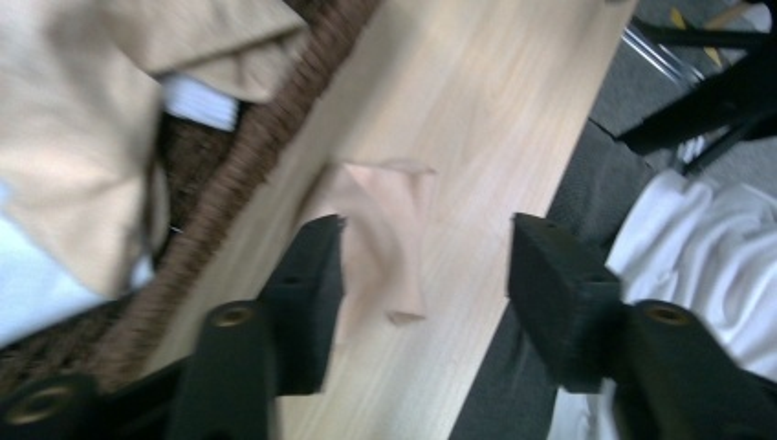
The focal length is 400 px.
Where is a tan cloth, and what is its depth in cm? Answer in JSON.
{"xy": [378, 197], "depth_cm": 23.4}
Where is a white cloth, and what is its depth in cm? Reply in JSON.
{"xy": [691, 259], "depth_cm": 32.6}
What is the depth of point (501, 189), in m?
0.266
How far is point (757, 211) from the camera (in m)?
0.357
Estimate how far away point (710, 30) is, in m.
1.069
